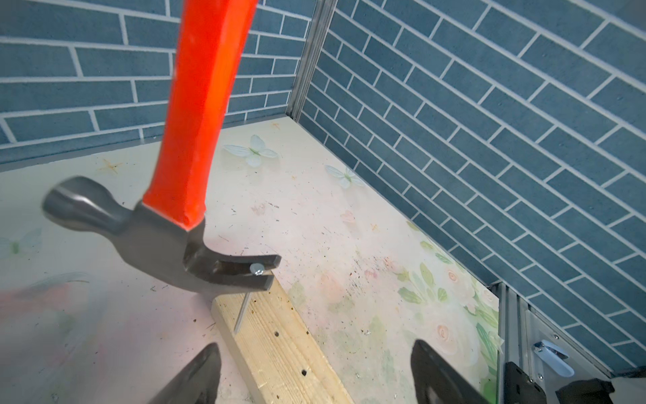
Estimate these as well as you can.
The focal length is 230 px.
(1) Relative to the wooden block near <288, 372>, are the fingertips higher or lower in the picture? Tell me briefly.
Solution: In the picture, the fingertips appear higher than the wooden block near <288, 372>.
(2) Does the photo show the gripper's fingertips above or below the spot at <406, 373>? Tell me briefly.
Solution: In the photo, the gripper's fingertips are above the spot at <406, 373>.
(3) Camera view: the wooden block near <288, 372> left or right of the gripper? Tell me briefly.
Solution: Left, as far as I can tell.
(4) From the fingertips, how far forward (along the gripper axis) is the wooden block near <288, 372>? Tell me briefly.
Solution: 8.4 cm.
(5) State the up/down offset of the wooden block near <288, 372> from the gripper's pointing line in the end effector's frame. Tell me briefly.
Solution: 16.0 cm down.
